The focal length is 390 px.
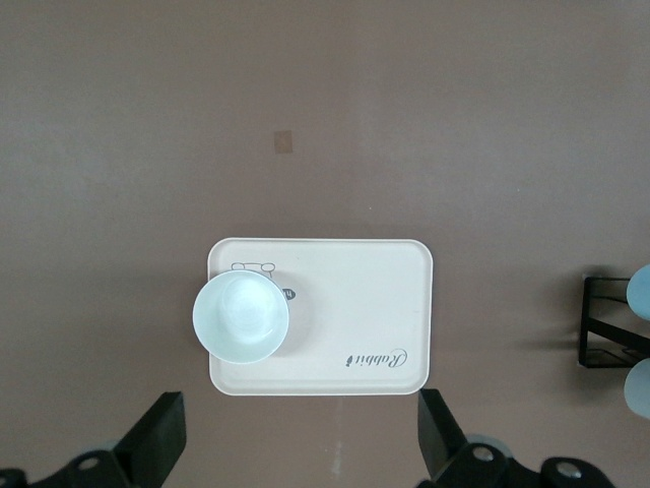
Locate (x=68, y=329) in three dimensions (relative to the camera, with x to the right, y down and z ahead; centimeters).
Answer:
(-35.9, 11.3, 54.0)

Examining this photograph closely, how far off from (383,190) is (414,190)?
0.043 m

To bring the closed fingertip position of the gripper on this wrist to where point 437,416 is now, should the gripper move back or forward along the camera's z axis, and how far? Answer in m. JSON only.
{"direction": "back", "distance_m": 0.038}

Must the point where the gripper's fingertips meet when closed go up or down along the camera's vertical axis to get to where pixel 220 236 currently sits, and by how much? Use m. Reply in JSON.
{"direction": "up", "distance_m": 0.079}

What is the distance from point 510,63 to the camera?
529 millimetres

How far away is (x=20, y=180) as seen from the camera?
52.0cm

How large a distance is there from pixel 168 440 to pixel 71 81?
21.65 inches

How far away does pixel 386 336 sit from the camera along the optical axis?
21.83 inches

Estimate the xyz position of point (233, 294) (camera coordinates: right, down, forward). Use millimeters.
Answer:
(-127, 61, 527)

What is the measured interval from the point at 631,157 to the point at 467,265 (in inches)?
10.82

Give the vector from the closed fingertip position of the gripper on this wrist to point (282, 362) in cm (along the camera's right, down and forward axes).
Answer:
(-5.3, 9.8, 38.9)

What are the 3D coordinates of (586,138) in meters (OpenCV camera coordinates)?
(0.359, -0.152, 0.542)

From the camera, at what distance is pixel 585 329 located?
1.823 feet

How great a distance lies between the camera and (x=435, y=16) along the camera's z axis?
0.520m

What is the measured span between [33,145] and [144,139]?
147 mm

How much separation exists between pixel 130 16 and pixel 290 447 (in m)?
0.626

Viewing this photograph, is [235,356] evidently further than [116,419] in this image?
No

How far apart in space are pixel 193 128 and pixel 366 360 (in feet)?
1.297

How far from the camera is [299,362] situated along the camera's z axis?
0.554m

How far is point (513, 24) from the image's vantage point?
0.524 m

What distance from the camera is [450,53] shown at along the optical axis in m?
0.525

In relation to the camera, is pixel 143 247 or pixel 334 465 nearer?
pixel 143 247

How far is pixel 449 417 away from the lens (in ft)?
0.414

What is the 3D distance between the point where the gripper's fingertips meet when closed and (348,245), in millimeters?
385
